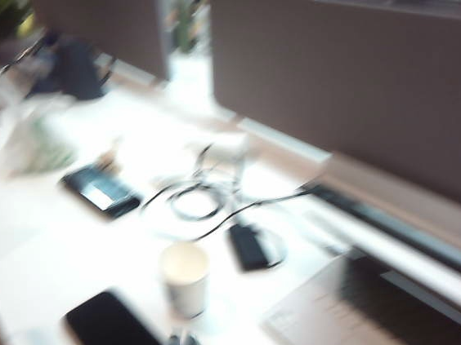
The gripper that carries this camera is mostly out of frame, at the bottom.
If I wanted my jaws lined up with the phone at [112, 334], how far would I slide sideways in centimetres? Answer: 12.8 centimeters left
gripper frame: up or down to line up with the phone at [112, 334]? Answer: down
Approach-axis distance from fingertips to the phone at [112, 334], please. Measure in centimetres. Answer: approximately 25.0 centimeters
